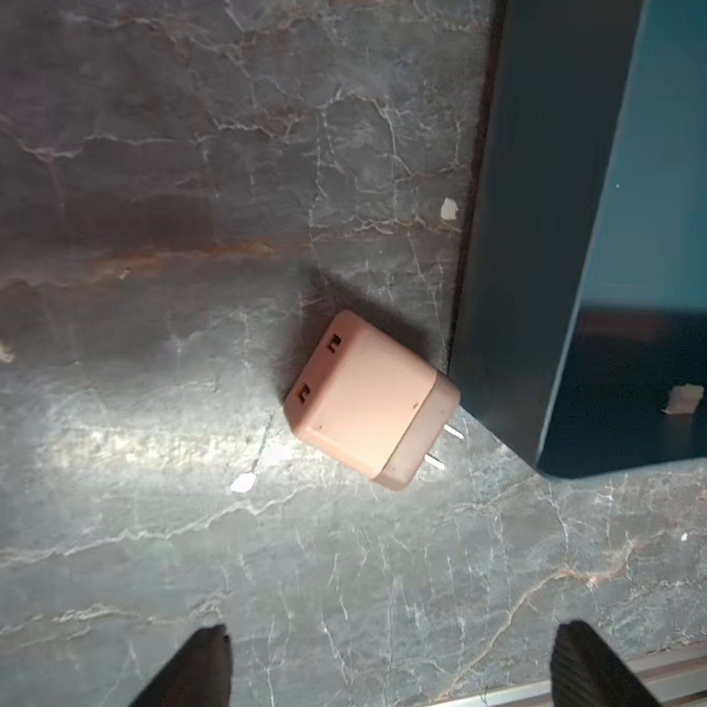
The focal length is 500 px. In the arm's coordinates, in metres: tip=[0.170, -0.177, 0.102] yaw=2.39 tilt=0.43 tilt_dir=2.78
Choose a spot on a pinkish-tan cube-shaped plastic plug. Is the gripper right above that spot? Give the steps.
Pinkish-tan cube-shaped plastic plug: pixel (370, 403)
Spot straight below the gripper: (288, 441)
Offset right in the picture ≈ 0.021 m
Offset up in the picture ≈ 0.020 m
Picture right, in the arm's axes = (cos(yaw), sin(yaw)) = (cos(2.39), sin(2.39)) = (-0.731, 0.683)
Picture up, in the arm's axes = (-sin(yaw), cos(yaw)) = (-0.683, -0.731)
Move = offset right · picture right + offset up · picture up = 0.021 · (-0.731, 0.683) + 0.020 · (-0.683, -0.731) = (-0.029, 0.000) m
Target = tip + move = (0.170, -0.177) + (-0.029, 0.000) = (0.141, -0.177) m
Length of the move = √((-0.029)² + 0.000²) = 0.029 m
Lined up (within 0.02 m)? 0.029 ≥ 0.02, so no
